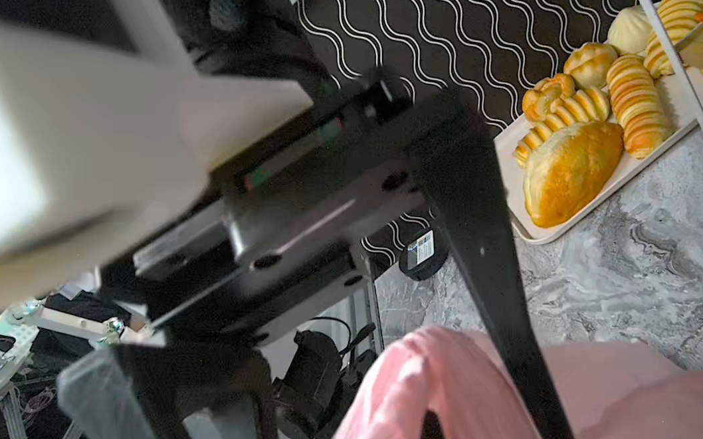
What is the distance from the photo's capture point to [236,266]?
0.142m

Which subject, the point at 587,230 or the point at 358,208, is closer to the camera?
the point at 358,208

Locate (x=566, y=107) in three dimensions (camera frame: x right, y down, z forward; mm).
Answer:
(299, -146, 574)

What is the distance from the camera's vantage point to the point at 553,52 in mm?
656

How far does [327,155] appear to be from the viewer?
115 mm

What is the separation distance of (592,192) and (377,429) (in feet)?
1.607

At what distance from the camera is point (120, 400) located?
0.395 ft

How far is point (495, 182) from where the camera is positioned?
101mm

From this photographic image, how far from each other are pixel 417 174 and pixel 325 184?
2.3 cm

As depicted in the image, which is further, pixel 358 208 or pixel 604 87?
pixel 604 87

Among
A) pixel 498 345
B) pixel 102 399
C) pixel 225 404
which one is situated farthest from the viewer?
pixel 225 404

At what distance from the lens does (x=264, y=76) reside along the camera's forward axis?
0.144 meters

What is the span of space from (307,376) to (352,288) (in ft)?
1.069

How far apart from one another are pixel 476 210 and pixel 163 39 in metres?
0.070

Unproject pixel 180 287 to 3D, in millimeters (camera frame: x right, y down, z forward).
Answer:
(-50, 19, 145)

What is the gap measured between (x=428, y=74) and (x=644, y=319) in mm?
437

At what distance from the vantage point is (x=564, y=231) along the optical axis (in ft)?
1.627

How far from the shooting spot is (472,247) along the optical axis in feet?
0.336

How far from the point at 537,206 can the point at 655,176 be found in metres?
0.131

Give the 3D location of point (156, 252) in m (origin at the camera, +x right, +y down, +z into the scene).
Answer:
(-0.053, 0.008, 0.134)

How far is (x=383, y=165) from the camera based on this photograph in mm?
110

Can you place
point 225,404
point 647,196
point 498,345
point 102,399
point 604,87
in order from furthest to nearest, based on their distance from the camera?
point 604,87 > point 647,196 > point 225,404 > point 102,399 > point 498,345

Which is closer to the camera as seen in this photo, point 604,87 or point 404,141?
point 404,141
